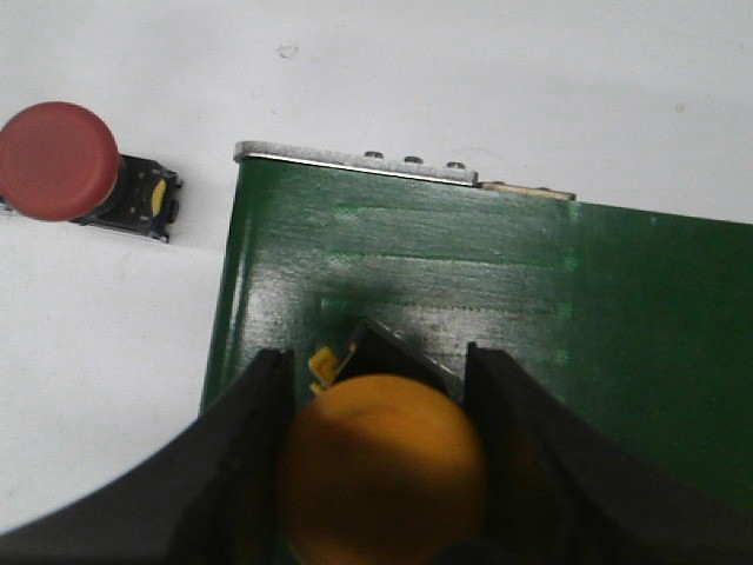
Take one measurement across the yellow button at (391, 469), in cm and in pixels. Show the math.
Real size: about 3.8 cm
Endpoints: (280, 469), (485, 469)
Size in the image = 485 - 280 = 205 px
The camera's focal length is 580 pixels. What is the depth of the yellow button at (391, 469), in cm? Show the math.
Depth = focal length * real size / size in the image = 580 * 3.8 / 205 = 10.8 cm
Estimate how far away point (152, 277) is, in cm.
25.1
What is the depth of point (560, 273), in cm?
18.7
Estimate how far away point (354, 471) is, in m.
0.101
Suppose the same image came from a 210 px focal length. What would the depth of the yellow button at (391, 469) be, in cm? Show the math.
Depth = focal length * real size / size in the image = 210 * 3.8 / 205 = 3.9 cm
